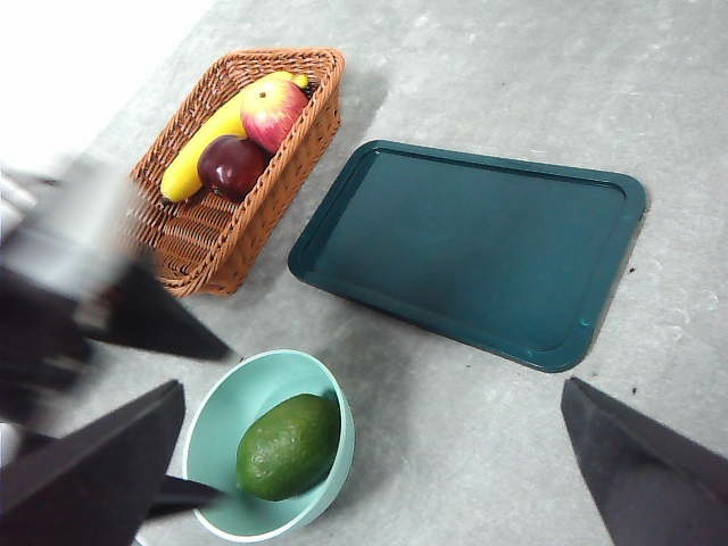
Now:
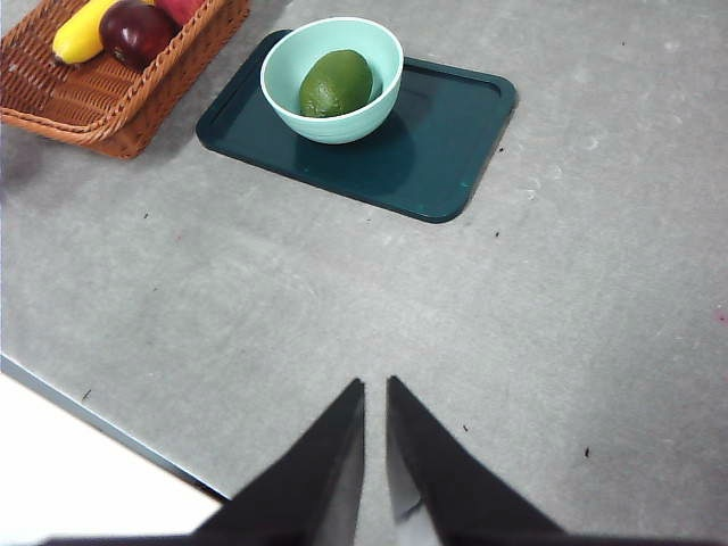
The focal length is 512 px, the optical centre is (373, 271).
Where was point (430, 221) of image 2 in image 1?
[544, 370]
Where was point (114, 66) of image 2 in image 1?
[216, 198]
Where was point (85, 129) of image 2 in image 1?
[180, 283]
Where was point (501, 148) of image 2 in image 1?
[631, 268]
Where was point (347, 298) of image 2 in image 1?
[446, 472]
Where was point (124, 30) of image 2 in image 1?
[218, 168]
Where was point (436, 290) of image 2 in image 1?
[555, 469]
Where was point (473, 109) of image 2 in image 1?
[591, 218]
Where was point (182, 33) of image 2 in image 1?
[269, 168]
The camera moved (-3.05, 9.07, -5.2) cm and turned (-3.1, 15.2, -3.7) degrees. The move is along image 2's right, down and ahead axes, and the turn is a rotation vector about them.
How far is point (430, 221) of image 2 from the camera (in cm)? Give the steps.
In image 1: (544, 370)
Lens distortion: small
Without the rotation = (544, 370) rotated by (3.1, -15.2, 3.7) degrees = (396, 343)
Shift in y = 343 − 221 = 122 px
Pixels from centre = 343 − 271 = 72 px
Depth = (focal length × move down − pixels from centre × move ahead) / shift = (512 × 9.07 − 72 × (-5.2)) / 122 = (4643.84 − (-374.4)) / 122 = 5018.24 / 122 = 41.1 cm
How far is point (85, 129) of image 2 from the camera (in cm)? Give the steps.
In image 1: (180, 283)
Lens distortion: small
Without the rotation = (180, 283) rotated by (3.1, -15.2, 3.7) degrees = (3, 236)
Shift in y = 236 − 129 = 107 px
Pixels from centre = 236 − 271 = -35 px
Depth = (focal length × move down − pixels from centre × move ahead) / shift = (512 × 9.07 − (-35) × (-5.2)) / 107 = (4643.84 − 182) / 107 = 4461.84 / 107 = 41.7 cm
